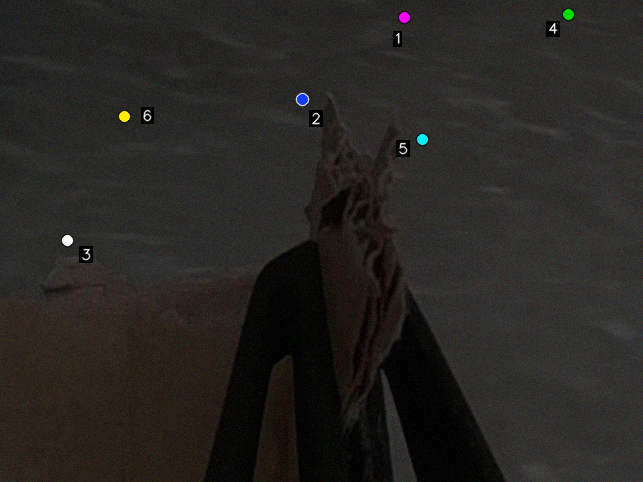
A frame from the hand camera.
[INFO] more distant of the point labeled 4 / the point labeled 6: the point labeled 4
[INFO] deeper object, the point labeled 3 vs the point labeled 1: the point labeled 1
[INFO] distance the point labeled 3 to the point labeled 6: 4 inches
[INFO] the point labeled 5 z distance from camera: 22 inches
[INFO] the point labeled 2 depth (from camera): 22 inches
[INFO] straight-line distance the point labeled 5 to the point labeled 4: 7 inches
